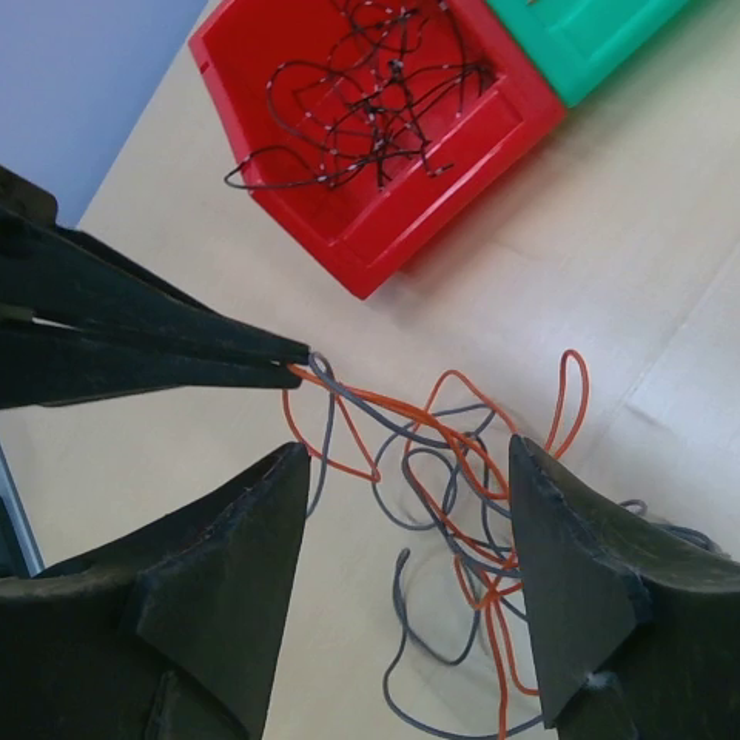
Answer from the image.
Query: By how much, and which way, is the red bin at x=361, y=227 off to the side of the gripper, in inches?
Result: Lining my fingers up with the red bin at x=361, y=227 takes a sideways move of 0.9 inches to the left.
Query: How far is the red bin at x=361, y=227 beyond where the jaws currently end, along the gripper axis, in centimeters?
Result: To be level with the red bin at x=361, y=227, the gripper must still advance 13.9 centimeters.
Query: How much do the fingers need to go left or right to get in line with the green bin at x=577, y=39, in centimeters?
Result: The lateral offset of the green bin at x=577, y=39 from the gripper fingertips is 6.3 centimeters to the right.
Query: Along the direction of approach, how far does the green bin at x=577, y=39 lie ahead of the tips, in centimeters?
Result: In the pointing direction, the distance still to close between the jaws and the green bin at x=577, y=39 is 16.4 centimeters.
